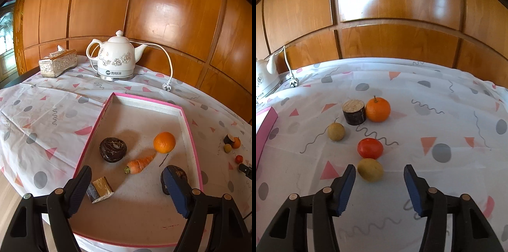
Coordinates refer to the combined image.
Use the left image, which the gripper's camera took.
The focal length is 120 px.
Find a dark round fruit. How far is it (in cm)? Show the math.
Location: (113, 149)
Endpoints: (99, 150), (127, 150)
Span in pixels = 127 - 99 = 28 px
Physical span ≈ 4.4 cm
Distance = focal length * physical span / span in pixels = 120 * 4.4 / 28 = 18.9 cm
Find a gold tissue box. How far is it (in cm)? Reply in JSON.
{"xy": [57, 63], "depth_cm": 38.0}
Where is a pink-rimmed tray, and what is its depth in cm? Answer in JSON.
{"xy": [181, 112], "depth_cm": 28.1}
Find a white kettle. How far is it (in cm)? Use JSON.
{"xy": [117, 56], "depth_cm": 34.1}
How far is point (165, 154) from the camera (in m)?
0.214
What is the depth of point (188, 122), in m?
0.300
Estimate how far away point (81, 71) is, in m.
0.445
